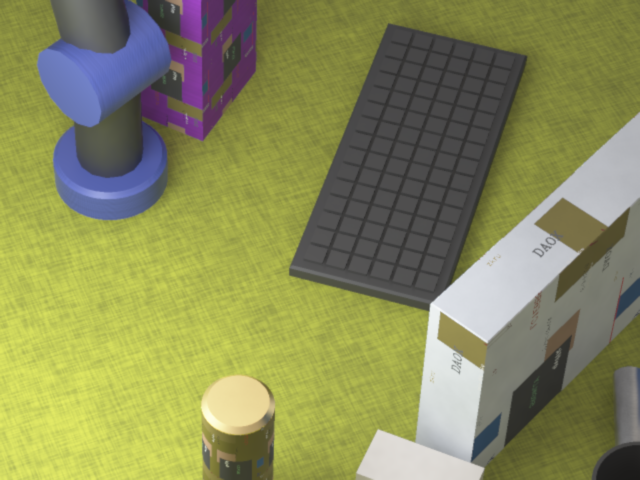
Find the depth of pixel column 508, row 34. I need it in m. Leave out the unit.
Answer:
2.06
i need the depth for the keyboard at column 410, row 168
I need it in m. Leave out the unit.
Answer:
1.93
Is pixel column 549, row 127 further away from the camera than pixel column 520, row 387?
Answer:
yes
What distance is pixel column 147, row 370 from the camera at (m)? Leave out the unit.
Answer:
1.80
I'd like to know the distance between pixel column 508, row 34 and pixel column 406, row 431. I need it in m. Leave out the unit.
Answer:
0.45
